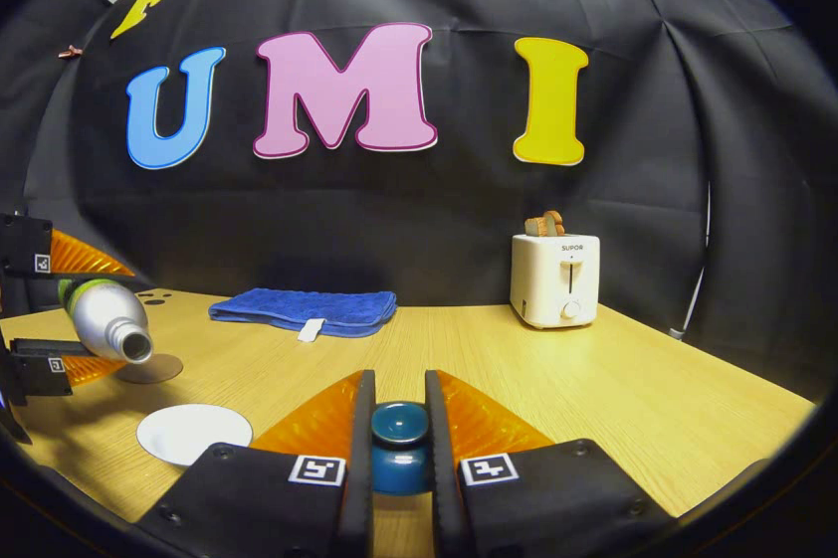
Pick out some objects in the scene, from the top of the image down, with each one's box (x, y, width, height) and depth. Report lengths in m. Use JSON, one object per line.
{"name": "pink letter M", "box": [254, 23, 183, 136], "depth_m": 0.540}
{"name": "yellow letter I", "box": [513, 37, 75, 129], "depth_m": 0.560}
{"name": "blue letter U", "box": [126, 47, 99, 123], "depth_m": 0.571}
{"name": "white toaster", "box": [511, 234, 89, 94], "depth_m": 0.447}
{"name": "blue towel", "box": [209, 288, 187, 49], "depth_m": 0.541}
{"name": "brown round coaster", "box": [113, 353, 70, 31], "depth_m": 0.290}

